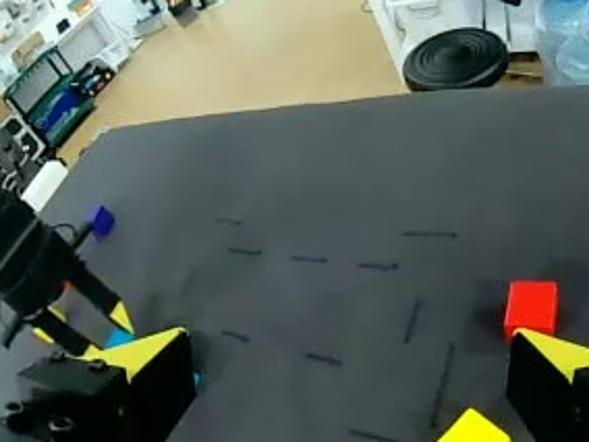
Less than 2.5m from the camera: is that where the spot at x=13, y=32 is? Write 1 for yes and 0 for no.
0
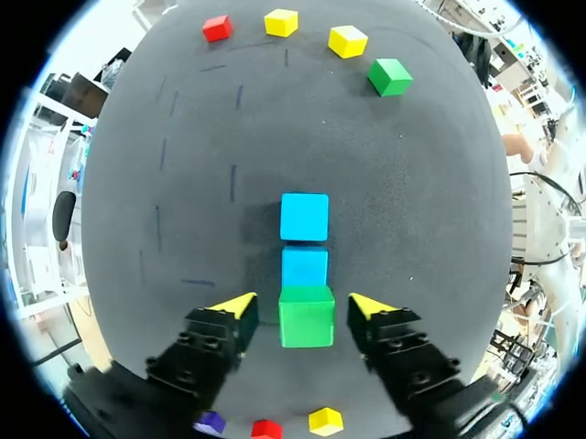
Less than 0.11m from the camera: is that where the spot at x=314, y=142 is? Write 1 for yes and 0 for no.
0
